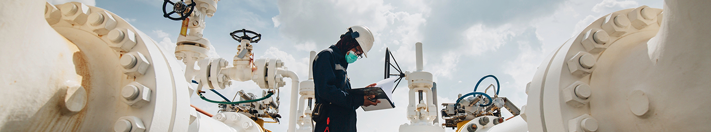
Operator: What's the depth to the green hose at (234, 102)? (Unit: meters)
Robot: 3.740
